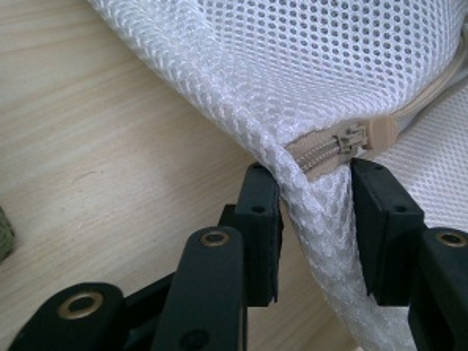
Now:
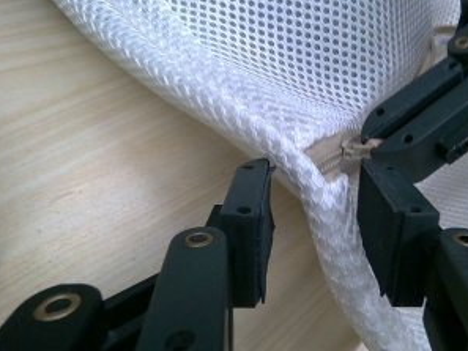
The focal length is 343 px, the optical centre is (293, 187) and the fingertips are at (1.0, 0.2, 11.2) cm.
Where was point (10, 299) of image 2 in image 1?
[35, 276]
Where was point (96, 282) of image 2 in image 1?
[118, 262]
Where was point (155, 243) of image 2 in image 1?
[175, 225]
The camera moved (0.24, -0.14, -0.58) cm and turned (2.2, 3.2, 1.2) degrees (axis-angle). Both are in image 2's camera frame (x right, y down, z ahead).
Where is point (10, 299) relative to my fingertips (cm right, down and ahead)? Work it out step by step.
In image 1: (35, 276)
Lens distortion: small
With the camera's turn undone = (35, 276) rotated by (-2.2, -3.2, -1.2) degrees = (3, 301)
Disparity in x = 3 − 10 = -7 px, too small to triangulate
Depth ≈ 11.8 cm
Right of the camera = (x − centre x) × depth ÷ focal length = (10 − 293) × 11.8 ÷ 343 = -9.7 cm
Down from the camera = (y − centre y) × depth ÷ focal length = (299 − 187) × 11.8 ÷ 343 = 3.9 cm
Offset = (right, down, depth) − fingertips = (-9.7, 3.9, 11.8) − (1.0, 0.2, 11.2) = (-10.7, 3.7, 0.6) cm
Would the fingertips close on that exact spot? no
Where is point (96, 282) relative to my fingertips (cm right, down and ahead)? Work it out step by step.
In image 1: (118, 262)
Lens distortion: small
With the camera's turn undone = (118, 262) rotated by (-2.2, -3.2, -1.2) degrees = (93, 283)
Disparity in x = 93 − 96 = -3 px, too small to triangulate
Depth ≈ 12.9 cm
Right of the camera = (x − centre x) × depth ÷ focal length = (96 − 293) × 12.9 ÷ 343 = -7.4 cm
Down from the camera = (y − centre y) × depth ÷ focal length = (282 − 187) × 12.9 ÷ 343 = 3.6 cm
Offset = (right, down, depth) − fingertips = (-7.4, 3.6, 12.9) − (1.0, 0.2, 11.2) = (-8.4, 3.4, 1.7) cm
Would the fingertips close on that exact spot? no
